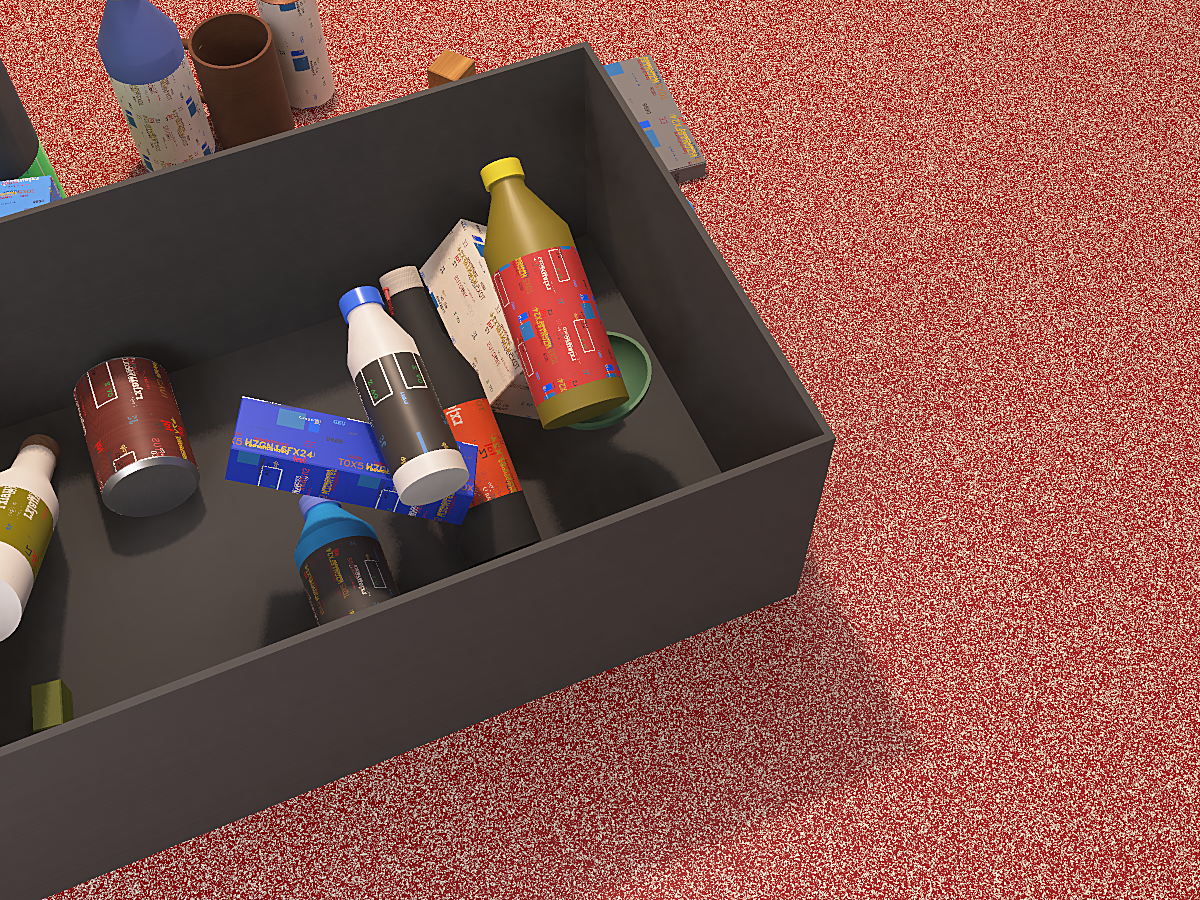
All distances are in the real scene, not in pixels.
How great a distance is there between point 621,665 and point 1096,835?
13.88 inches

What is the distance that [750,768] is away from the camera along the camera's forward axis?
0.992 meters

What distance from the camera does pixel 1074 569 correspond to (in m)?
1.077

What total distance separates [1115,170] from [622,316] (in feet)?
1.621

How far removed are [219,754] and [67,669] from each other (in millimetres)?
219

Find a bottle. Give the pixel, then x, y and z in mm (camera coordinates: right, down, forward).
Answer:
[470,423], at (-96, -20, 1033)

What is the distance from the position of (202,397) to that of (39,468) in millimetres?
149

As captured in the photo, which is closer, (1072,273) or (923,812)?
(923,812)

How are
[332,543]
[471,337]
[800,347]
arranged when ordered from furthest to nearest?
[800,347] → [471,337] → [332,543]

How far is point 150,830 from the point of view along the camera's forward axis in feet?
3.044

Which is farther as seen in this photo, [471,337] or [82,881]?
[471,337]

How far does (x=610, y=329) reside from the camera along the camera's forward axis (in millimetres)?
1200

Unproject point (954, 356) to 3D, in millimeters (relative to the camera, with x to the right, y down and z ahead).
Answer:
(302, -80, 1186)

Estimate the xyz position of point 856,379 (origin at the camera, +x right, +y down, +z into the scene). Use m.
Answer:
(0.216, -0.060, 1.174)

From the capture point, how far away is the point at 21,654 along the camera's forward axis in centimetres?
103.9

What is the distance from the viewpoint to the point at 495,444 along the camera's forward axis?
40.98 inches

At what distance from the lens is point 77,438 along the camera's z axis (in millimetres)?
1142

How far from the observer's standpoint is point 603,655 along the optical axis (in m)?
1.007
